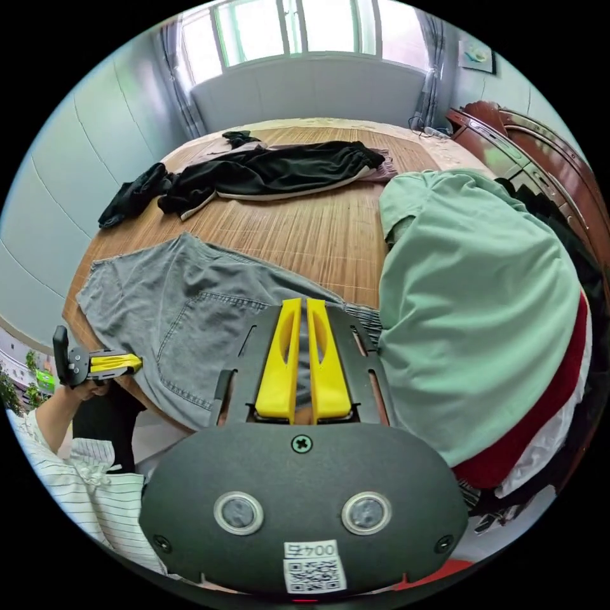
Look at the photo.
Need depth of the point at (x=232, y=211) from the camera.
464 mm
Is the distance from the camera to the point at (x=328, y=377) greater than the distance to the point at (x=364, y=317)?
Nope
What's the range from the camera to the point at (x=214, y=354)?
295 mm
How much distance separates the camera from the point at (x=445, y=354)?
165 mm
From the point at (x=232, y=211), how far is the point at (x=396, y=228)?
457 mm
